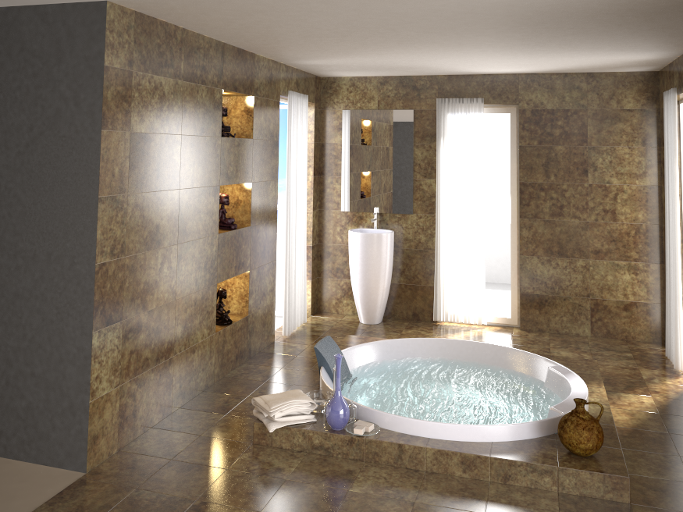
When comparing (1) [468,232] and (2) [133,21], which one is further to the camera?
(1) [468,232]

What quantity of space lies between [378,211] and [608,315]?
93.2 inches

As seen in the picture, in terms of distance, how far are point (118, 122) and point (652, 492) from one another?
3.40 m

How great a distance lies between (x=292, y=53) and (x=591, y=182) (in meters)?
3.16

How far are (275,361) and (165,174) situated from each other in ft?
6.85

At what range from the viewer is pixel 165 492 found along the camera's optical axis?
145 inches

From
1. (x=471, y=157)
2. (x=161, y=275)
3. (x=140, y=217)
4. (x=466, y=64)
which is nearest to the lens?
(x=140, y=217)

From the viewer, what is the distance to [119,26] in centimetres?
359

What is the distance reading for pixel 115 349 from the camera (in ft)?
13.0

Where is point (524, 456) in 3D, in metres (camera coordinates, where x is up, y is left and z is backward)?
(-1.01, -0.95, -3.87)

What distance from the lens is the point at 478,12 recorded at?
366 cm

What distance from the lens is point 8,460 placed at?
396cm

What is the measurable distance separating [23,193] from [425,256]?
167 inches

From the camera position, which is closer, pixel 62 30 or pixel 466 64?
pixel 62 30

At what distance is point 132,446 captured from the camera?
4.16m

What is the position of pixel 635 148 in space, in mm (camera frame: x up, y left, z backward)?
(1001, -2770, -6350)

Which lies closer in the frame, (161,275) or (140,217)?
(140,217)

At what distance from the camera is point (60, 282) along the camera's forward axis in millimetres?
3756

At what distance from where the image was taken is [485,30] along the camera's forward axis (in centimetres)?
424

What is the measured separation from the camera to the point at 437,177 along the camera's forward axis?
6867mm

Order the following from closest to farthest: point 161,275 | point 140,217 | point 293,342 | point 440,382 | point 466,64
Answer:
1. point 140,217
2. point 161,275
3. point 440,382
4. point 466,64
5. point 293,342

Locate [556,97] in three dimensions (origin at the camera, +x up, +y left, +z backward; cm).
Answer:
(153, -211, -647)

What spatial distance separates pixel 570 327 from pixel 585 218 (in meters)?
1.04
